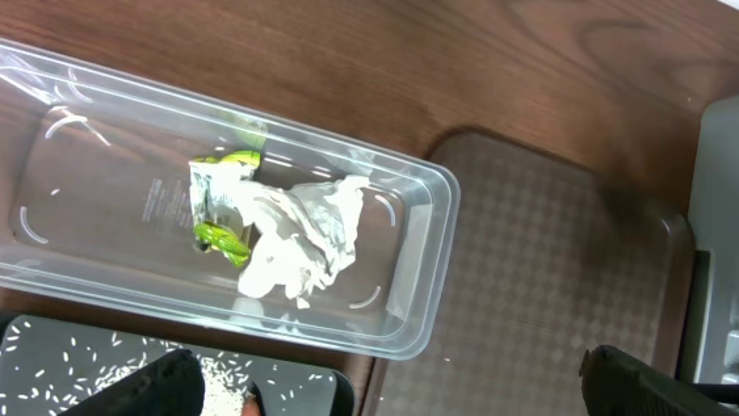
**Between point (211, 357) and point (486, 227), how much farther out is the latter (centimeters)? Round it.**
about 5cm

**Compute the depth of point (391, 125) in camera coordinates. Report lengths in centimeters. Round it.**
about 39cm

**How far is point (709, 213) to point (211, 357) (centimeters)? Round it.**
about 50cm

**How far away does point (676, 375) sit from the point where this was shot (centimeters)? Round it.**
about 41cm

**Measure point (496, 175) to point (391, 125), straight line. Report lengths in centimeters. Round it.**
about 11cm

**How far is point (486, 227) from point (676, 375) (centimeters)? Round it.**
about 25cm

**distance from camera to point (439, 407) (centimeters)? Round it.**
about 37cm

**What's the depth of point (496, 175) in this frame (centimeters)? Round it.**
about 40cm

